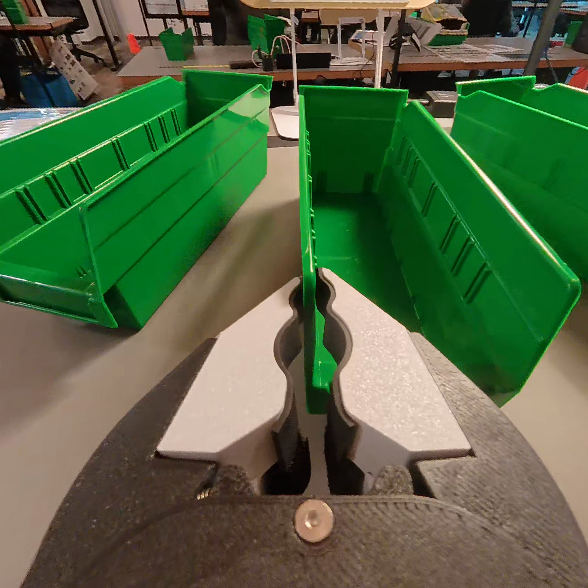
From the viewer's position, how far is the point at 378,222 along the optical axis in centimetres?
32.7

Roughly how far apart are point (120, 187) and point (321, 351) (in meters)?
0.150

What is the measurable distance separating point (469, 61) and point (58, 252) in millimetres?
2008

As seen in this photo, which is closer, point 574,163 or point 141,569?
point 141,569

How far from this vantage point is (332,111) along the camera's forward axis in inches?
12.48

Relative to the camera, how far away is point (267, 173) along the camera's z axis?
1.372ft

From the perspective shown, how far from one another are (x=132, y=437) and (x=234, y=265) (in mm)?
225

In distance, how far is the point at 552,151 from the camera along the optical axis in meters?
0.251

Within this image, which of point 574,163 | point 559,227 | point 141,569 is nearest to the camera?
point 141,569

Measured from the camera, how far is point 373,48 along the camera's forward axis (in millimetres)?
1772

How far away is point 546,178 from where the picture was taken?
0.261 m

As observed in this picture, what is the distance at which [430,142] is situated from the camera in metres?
0.244

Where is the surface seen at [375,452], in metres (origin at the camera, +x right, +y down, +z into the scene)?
(0.017, 0.034, 0.065)

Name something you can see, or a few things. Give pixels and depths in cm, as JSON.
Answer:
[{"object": "bin", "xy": [98, 216], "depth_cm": 17.1}, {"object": "sign stand", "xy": [286, 121], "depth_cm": 54.8}, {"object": "grey table", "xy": [17, 399], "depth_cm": 20.0}]

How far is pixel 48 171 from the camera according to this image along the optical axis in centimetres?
24.3

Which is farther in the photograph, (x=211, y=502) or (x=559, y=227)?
(x=559, y=227)

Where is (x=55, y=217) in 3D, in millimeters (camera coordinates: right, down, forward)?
(-173, -55, 246)

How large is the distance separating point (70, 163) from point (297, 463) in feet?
0.881
